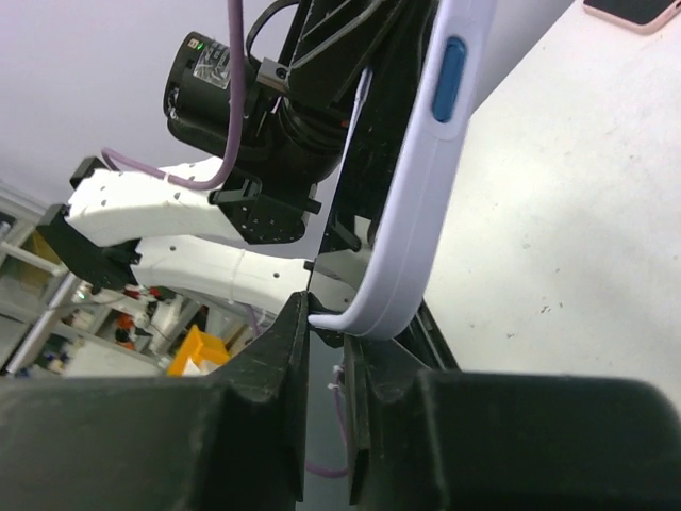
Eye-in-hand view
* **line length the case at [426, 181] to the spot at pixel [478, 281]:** 439 millimeters
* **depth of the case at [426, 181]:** 79 millimeters
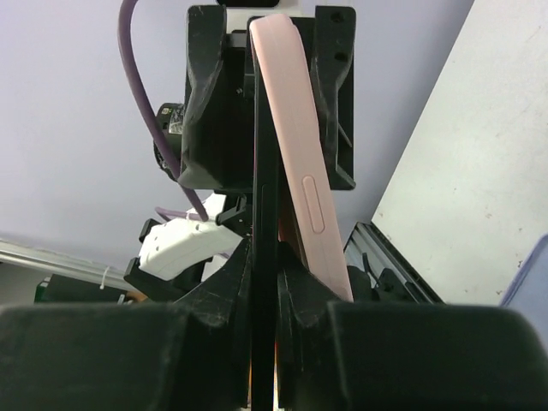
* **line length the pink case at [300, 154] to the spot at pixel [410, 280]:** 541 millimeters
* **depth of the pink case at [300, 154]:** 102 millimeters
